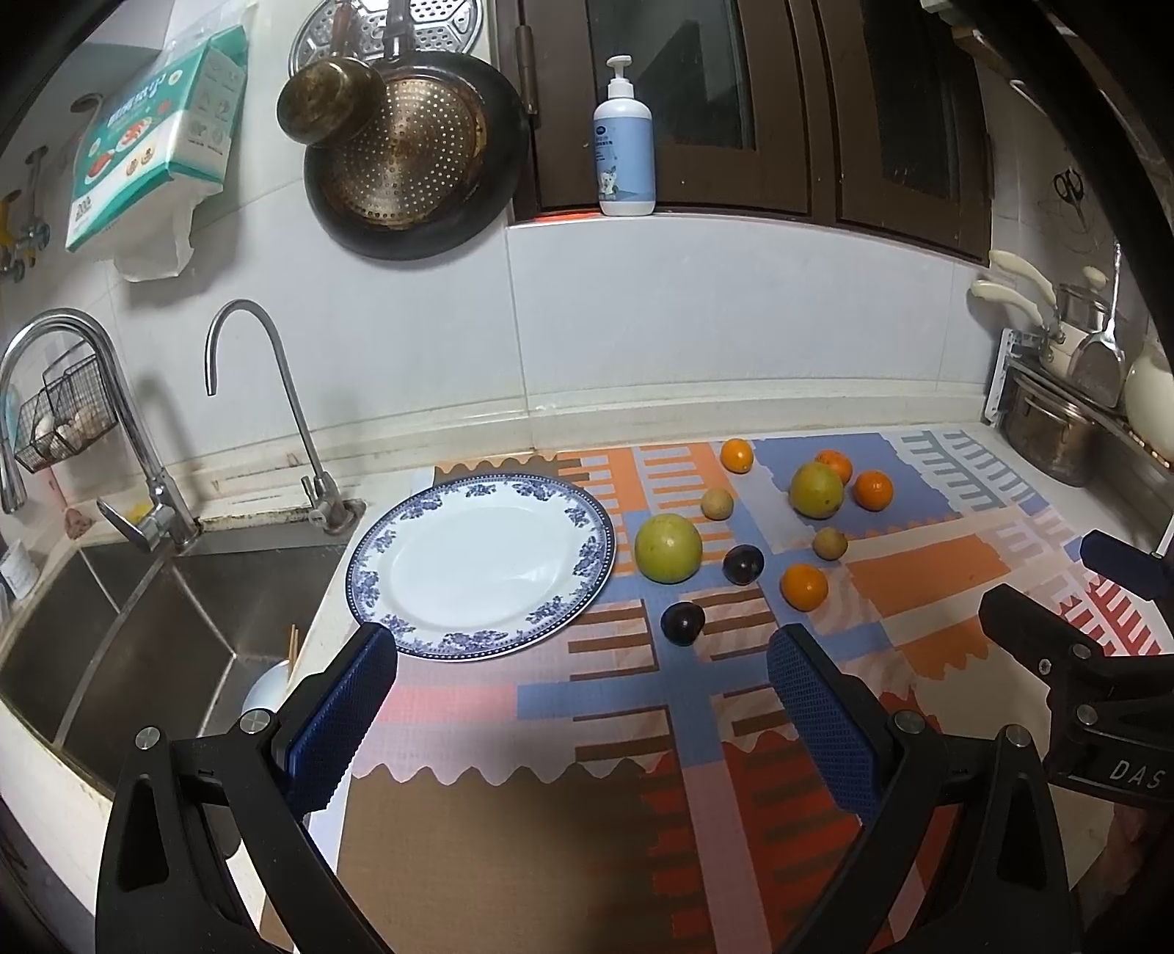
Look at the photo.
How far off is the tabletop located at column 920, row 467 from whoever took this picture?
I'd estimate 0.422 m.
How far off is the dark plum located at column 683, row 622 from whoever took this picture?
I'd estimate 0.267 m.
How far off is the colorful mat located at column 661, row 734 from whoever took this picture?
I'd estimate 0.223 m.
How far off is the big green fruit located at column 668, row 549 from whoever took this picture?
I'd estimate 0.304 m.
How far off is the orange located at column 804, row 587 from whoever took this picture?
I'd estimate 0.274 m.
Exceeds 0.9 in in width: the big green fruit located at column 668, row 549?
yes
